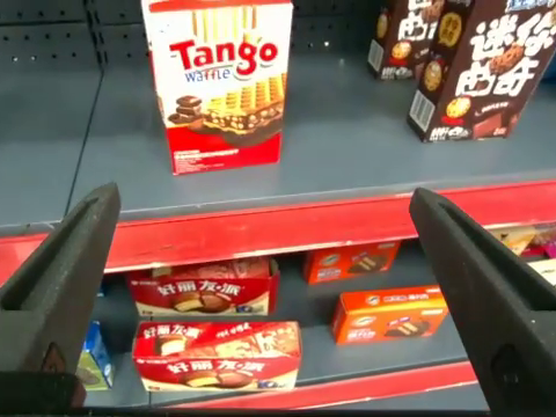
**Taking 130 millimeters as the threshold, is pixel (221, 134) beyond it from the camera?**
Yes.

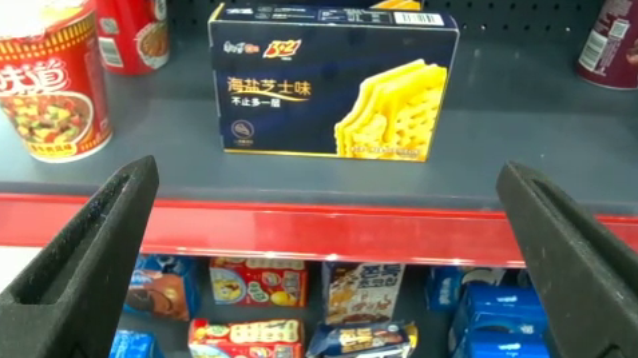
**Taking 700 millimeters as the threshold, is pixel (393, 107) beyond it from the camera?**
No.

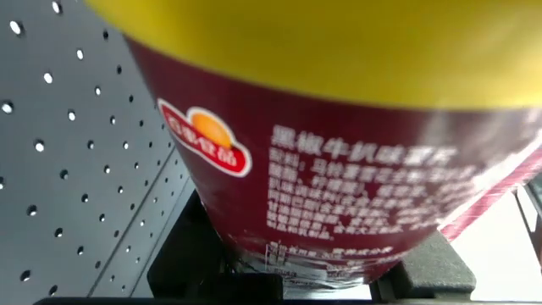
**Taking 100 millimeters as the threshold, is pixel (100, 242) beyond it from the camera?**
Yes.

